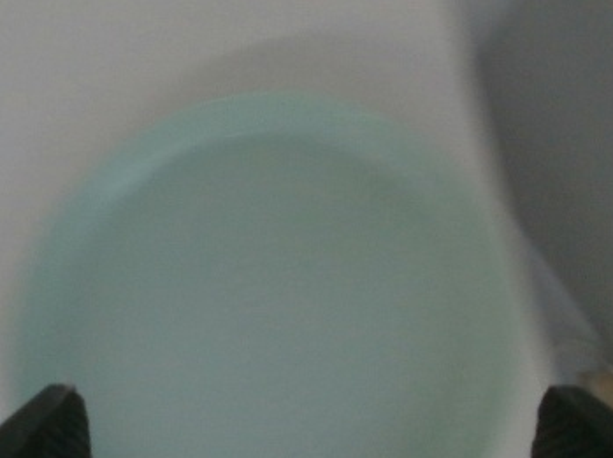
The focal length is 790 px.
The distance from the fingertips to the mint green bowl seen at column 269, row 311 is 19.0 cm.
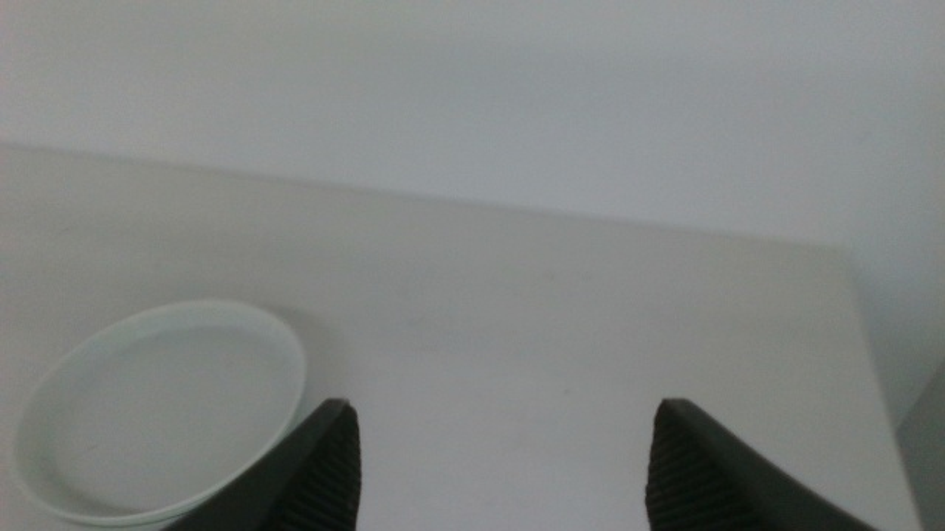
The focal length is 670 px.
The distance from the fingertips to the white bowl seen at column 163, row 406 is 43.4 cm.
